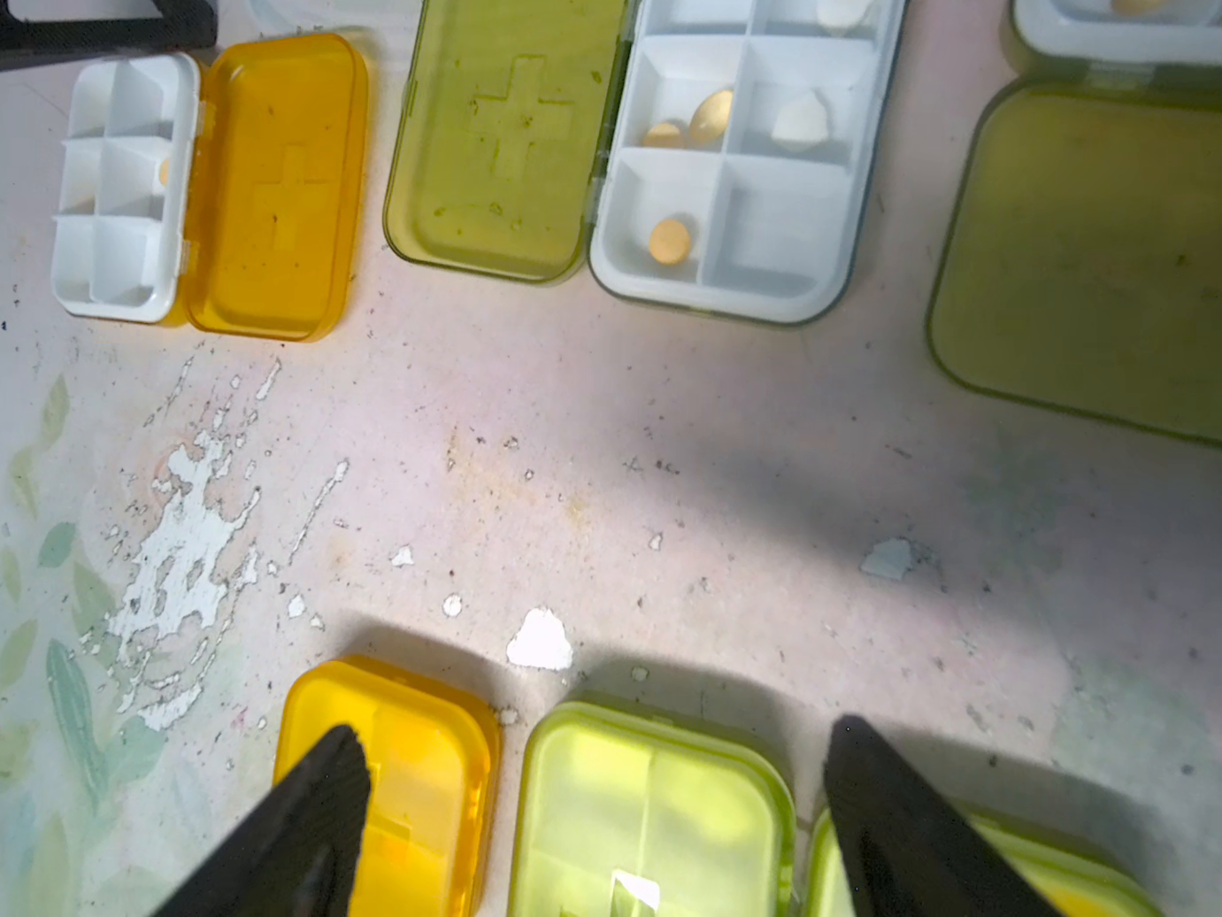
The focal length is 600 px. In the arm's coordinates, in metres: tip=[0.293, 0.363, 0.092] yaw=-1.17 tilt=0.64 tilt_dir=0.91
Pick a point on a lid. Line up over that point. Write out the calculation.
Lid: pixel (653, 808)
Where the gripper would land: (675, 617)
Offset right in the picture ≈ -0.003 m
Offset up in the picture ≈ -0.040 m
Picture right, in the arm's axes = (cos(yaw), sin(yaw)) = (cos(-1.17), sin(-1.17)) = (0.390, -0.921)
Picture up, in the arm's axes = (-sin(yaw), cos(yaw)) = (0.921, 0.390)
Move = offset right × picture right + offset up × picture up = -0.003 × (0.390, -0.921) + (-0.040) × (0.921, 0.390) = (-0.038, -0.013) m
Target = tip + move = (0.293, 0.363) + (-0.038, -0.013) = (0.255, 0.350) m
Distance to move = √((-0.038)² + (-0.013)²) = 0.040 m
Lined up already (within 0.02 m)? 0.040 ≥ 0.02, so no
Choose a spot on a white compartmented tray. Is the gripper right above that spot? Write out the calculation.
White compartmented tray: pixel (764, 203)
Where the gripper would land: (675, 617)
Offset right in the picture ≈ 0.027 m
Offset up in the picture ≈ 0.104 m
Picture right, in the arm's axes = (cos(yaw), sin(yaw)) = (cos(-1.17), sin(-1.17)) = (0.390, -0.921)
Picture up, in the arm's axes = (-sin(yaw), cos(yaw)) = (0.921, 0.390)
Move = offset right × picture right + offset up × picture up = 0.027 × (0.390, -0.921) + 0.104 × (0.921, 0.390) = (0.106, 0.016) m
Target = tip + move = (0.293, 0.363) + (0.106, 0.016) = (0.399, 0.379) m
Distance to move = √(0.106² + 0.016²) = 0.107 m
Lined up (within 0.02 m)? 0.107 ≥ 0.02, so no
